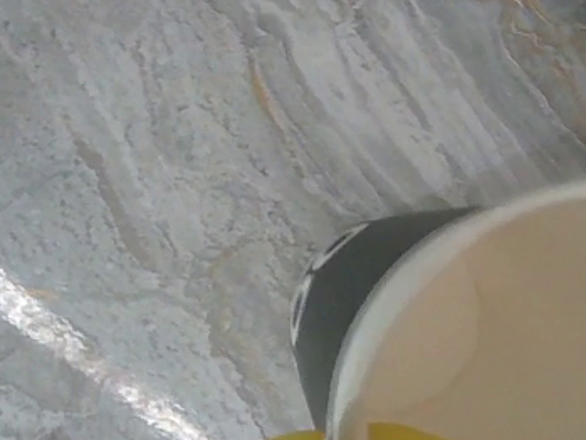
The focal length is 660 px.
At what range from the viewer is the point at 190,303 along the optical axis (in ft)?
0.697

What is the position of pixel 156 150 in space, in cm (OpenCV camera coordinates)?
(-4.2, -2.2, 20.9)

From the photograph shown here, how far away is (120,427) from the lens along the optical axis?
0.215m

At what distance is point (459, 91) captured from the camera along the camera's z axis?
209mm

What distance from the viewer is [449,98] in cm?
20.9

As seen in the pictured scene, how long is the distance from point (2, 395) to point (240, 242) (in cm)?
8.9

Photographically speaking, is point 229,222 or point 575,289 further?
point 229,222

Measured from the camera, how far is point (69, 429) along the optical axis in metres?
0.215

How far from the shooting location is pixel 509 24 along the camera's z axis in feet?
0.682

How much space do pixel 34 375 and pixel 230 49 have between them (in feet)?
0.394

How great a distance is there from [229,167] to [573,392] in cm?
12.0

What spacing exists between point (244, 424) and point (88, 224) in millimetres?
81

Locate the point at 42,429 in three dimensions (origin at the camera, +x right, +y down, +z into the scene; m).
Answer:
(-0.079, 0.066, 0.215)

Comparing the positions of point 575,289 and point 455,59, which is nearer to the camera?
point 575,289

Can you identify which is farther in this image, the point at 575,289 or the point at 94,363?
the point at 94,363

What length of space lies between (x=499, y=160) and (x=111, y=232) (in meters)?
0.127

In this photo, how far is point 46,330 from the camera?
0.697ft

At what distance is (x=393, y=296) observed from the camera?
0.310ft

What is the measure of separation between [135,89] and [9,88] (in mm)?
38

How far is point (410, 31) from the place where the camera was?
0.680 feet

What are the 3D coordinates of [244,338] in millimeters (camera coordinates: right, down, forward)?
(-15, 38, 214)
